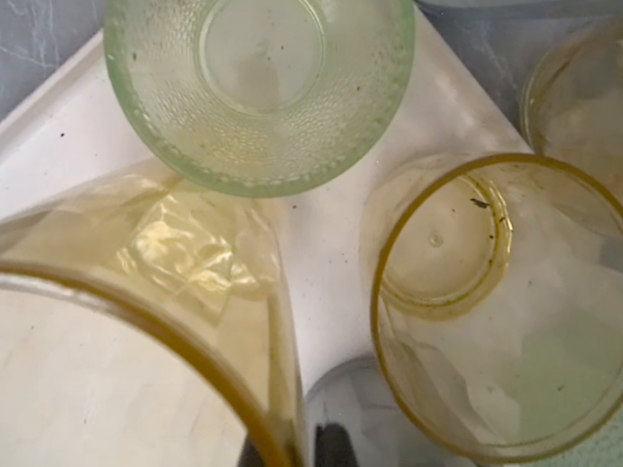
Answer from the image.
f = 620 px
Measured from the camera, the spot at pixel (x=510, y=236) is 9.0 inches away.
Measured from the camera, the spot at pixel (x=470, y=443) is 6.7 inches away.
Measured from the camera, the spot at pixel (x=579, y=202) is 6.6 inches away.
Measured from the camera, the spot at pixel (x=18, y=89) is 8.6 inches away.
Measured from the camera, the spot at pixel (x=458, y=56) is 9.0 inches away.
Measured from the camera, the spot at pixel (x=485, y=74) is 9.0 inches away.
